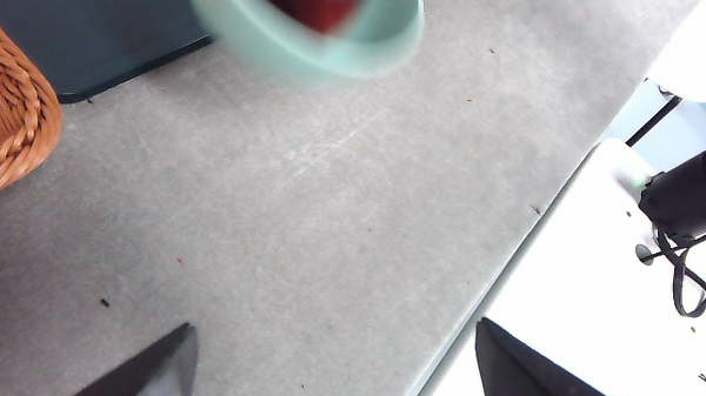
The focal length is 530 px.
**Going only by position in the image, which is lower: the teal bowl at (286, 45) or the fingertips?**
the fingertips

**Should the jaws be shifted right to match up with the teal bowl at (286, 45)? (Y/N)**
N

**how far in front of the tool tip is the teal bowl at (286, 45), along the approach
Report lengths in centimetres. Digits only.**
15.6

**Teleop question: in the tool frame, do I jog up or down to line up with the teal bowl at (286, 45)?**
up

